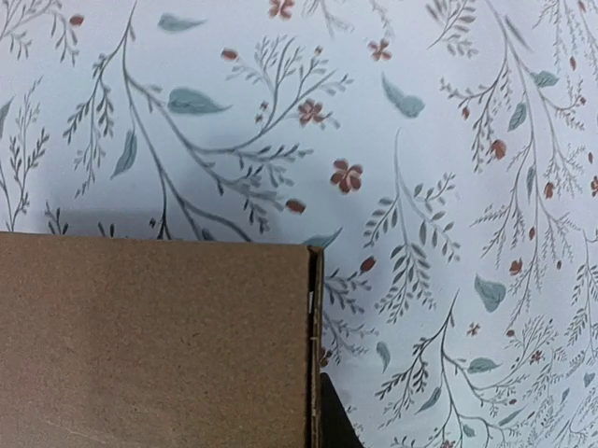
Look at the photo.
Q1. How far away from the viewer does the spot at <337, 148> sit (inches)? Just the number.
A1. 6.0

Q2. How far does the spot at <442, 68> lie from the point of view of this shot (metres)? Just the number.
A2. 0.146

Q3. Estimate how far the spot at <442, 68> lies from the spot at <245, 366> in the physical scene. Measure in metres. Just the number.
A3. 0.166

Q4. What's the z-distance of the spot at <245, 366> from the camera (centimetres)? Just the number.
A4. 6.9

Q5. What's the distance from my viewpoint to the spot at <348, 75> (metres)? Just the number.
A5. 0.145

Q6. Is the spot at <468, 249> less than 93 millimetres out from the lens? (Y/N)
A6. N.

